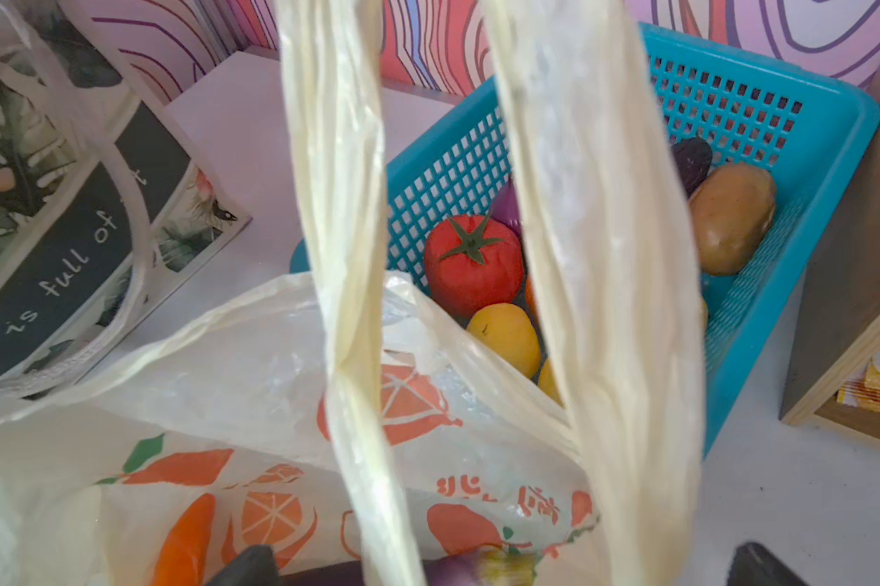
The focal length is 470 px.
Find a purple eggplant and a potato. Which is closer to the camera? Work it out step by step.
Purple eggplant: at (475, 581), depth ≈ 23.8 cm
Potato: at (733, 200), depth ≈ 35.6 cm
Comparison: 23.8 < 35.6
Closer: purple eggplant
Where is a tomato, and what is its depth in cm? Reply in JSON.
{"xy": [475, 258], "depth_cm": 33.9}
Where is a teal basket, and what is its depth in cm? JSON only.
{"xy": [780, 117], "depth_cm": 37.5}
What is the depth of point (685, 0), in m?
0.41
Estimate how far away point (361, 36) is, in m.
0.07
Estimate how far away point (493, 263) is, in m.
0.34
